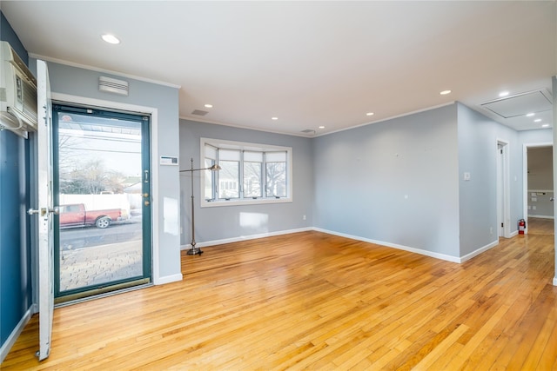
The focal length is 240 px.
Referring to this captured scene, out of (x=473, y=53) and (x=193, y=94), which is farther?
(x=193, y=94)

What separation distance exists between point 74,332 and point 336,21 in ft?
11.6

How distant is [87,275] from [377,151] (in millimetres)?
5309

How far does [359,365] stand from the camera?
175cm

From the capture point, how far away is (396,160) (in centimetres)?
489

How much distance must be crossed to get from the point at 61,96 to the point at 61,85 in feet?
0.44

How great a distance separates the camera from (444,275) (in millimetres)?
3422

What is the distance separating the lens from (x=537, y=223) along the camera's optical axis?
24.4 ft

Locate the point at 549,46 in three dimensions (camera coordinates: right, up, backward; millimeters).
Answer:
(2666, 1369, -2381)

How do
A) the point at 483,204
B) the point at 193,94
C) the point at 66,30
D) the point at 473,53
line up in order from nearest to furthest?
the point at 66,30 < the point at 473,53 < the point at 193,94 < the point at 483,204

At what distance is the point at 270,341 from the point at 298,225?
460cm

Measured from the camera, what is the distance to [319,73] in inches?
116

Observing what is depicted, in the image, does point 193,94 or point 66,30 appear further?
point 193,94

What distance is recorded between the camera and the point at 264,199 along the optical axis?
6.04m

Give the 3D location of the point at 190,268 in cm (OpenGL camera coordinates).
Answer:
(-137, -130, -376)

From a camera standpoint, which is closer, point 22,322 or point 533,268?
point 22,322

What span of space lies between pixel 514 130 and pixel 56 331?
8.94 m

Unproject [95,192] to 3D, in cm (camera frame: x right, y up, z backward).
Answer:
(-221, -8, -293)

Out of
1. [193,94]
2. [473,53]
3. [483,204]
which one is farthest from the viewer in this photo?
[483,204]

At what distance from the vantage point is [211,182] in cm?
537

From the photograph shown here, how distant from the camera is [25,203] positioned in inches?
94.4

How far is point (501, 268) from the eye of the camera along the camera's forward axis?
12.2ft

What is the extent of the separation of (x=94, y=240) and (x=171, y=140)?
60.3 inches
